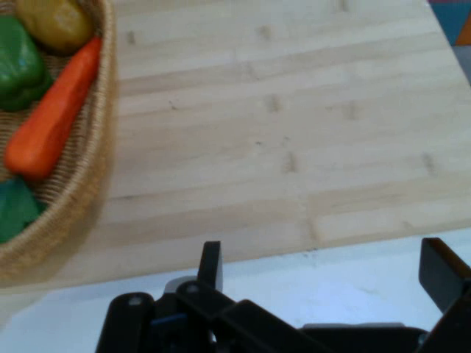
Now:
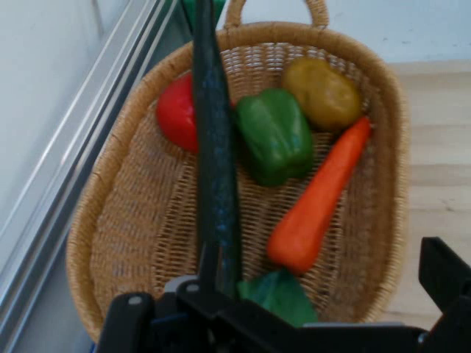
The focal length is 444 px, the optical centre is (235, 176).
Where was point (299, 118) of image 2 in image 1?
[26, 41]
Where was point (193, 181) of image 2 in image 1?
out of view
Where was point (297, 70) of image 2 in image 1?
out of view
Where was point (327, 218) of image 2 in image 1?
[60, 127]
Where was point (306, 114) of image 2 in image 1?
[38, 38]
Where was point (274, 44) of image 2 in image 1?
out of view
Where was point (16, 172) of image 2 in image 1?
out of view
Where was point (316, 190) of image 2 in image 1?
[48, 103]
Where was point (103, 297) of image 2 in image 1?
out of view
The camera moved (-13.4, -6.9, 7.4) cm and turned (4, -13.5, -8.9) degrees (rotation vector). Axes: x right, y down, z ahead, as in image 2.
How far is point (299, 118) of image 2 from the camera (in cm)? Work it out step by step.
In image 1: (26, 41)
Lens distortion: small
Without the rotation = (26, 41) rotated by (-4, 13.5, 8.9) degrees = (164, 62)
Shift in x = 164 - 299 = -135 px
Pixels from centre = 164 - 235 = -71 px
Depth = (focal length × move right - pixels from centre × move ahead) / shift = (444 × (-13.4) - (-71) × 7.4) / (-135) = (-5949.6 - (-525.4)) / (-135) = -5424.2 / (-135) = 40.2 cm
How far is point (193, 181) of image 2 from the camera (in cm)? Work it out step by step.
In image 1: out of view, so can't triangulate
Estimated depth ≈ 45.5 cm
